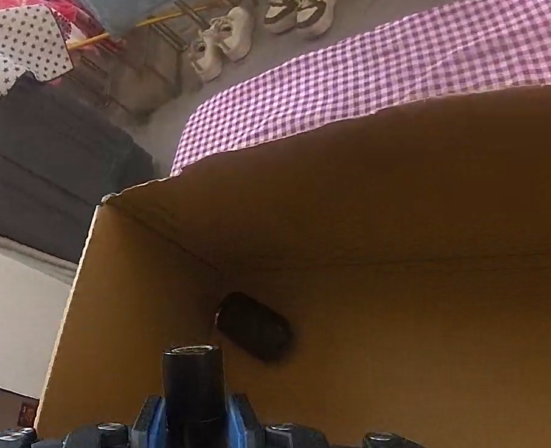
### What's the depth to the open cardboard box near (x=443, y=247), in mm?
roughly 221mm

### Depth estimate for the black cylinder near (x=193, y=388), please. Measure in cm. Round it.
roughly 13cm

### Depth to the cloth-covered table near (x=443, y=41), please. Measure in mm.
roughly 310mm

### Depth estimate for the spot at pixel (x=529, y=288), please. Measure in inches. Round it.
roughly 8in

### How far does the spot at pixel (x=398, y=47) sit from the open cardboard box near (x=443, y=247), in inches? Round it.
roughly 8in

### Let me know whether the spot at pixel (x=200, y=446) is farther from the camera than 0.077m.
yes

